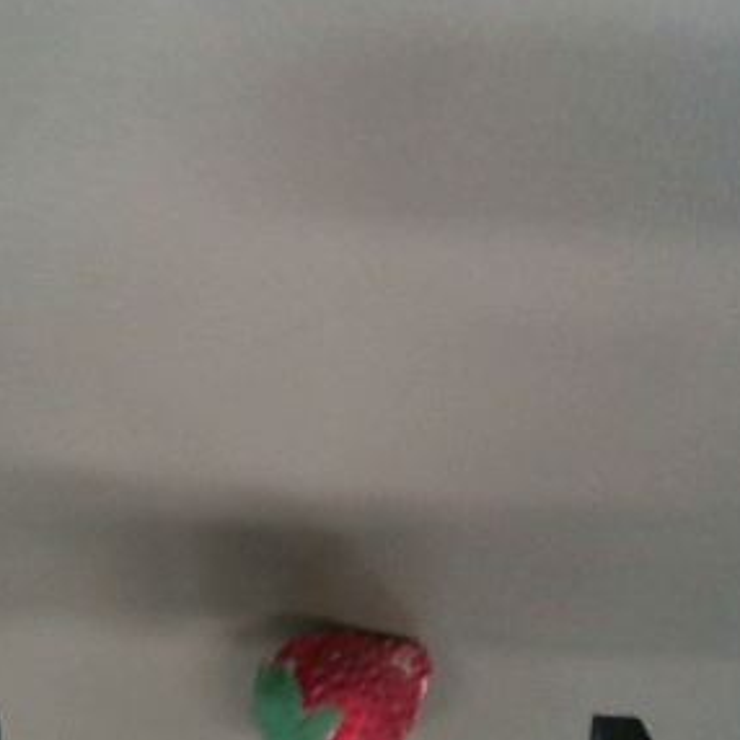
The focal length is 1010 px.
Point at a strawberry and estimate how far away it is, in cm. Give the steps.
Location: (340, 692)
Edge pixels: (257, 710), (417, 710)
Apparent size = 417 - 257 = 160 px
Actual size ~ 3.2 cm
Depth = focal length * actual size / apparent size = 1010 * 3.2 / 160 = 20.2 cm
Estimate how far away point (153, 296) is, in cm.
18.2
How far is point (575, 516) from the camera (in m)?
0.203
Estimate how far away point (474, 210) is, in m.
0.177
